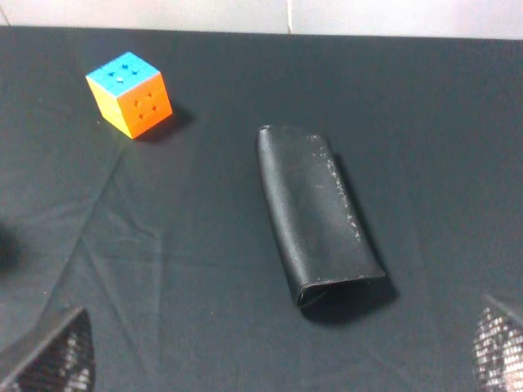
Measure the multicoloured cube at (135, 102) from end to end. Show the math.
Physical span ≈ 8.0 cm
Opposite edges: (112, 60), (150, 128)
Span in pixels = √((150 − 112)² + (128 − 60)²) = 78 px
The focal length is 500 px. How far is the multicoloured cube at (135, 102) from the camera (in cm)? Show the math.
Depth = focal length × physical span ÷ span in pixels = 500 × 8.0 ÷ 78 = 51.3 cm
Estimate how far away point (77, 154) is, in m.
0.525
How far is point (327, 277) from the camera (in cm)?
37.5
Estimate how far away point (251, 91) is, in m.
0.582
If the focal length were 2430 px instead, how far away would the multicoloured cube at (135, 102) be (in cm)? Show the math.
Depth = focal length × physical span ÷ span in pixels = 2430 × 8.0 ÷ 78 = 249.2 cm
